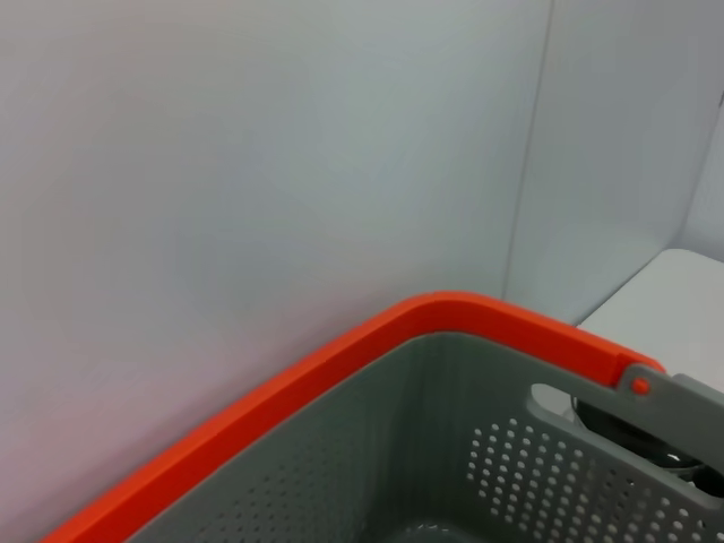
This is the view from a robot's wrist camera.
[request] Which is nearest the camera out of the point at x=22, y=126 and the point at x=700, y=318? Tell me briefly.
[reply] the point at x=22, y=126
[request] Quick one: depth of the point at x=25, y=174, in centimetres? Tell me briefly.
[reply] The camera is 24.1 centimeters from the point at x=25, y=174.
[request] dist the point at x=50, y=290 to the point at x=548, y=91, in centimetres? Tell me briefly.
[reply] approx 34.8 centimeters
